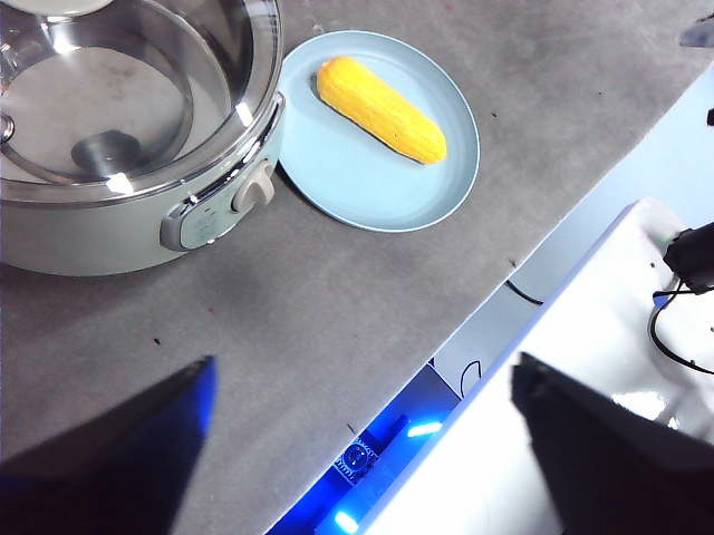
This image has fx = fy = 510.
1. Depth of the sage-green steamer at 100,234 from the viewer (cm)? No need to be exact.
Close to 28 cm.
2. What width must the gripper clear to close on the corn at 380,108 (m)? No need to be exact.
That'd be about 0.05 m.
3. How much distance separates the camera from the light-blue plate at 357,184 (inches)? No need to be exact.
About 18 in.
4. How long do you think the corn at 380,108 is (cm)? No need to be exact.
around 14 cm
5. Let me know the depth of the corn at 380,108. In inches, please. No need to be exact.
Maybe 18 in.
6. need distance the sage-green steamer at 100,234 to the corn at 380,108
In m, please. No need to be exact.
Around 0.26 m, point to point.
